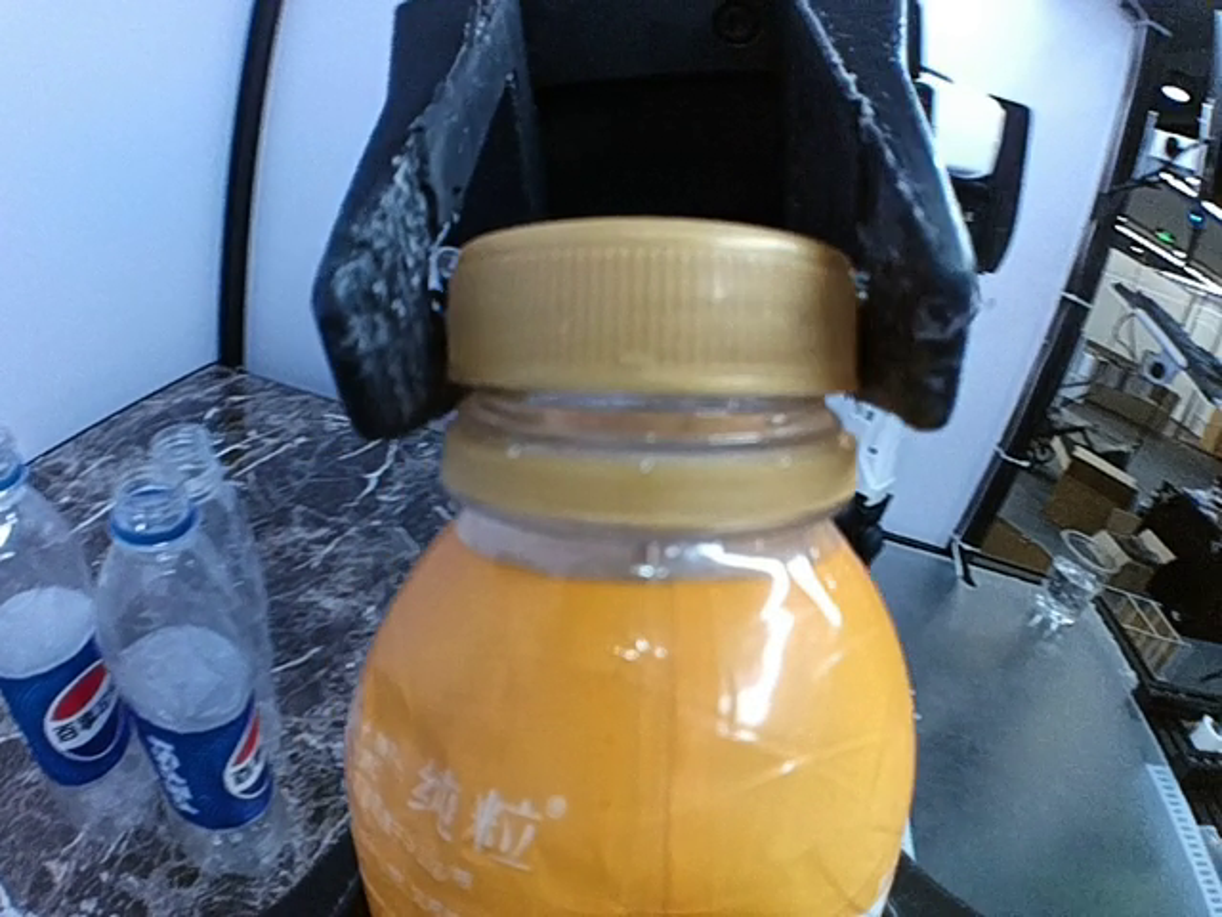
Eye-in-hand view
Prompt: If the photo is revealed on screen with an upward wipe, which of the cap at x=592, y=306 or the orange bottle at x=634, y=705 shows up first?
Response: The orange bottle

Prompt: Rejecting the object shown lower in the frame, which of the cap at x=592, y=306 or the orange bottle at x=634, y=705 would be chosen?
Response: The cap

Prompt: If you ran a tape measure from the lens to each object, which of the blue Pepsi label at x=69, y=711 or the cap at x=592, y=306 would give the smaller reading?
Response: The cap

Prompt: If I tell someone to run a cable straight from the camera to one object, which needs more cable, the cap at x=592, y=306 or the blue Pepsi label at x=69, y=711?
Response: The blue Pepsi label

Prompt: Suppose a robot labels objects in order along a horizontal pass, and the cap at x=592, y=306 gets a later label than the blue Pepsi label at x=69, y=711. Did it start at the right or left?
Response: Left

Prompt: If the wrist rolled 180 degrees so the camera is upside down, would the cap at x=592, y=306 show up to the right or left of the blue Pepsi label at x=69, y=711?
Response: Left

